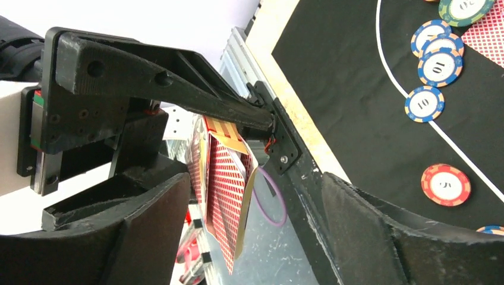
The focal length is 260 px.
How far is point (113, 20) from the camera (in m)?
0.536
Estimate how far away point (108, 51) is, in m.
0.112
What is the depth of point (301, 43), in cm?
44.9
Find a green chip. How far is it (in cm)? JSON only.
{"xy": [460, 12], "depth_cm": 23.9}
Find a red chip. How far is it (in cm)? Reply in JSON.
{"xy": [445, 181], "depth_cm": 25.6}
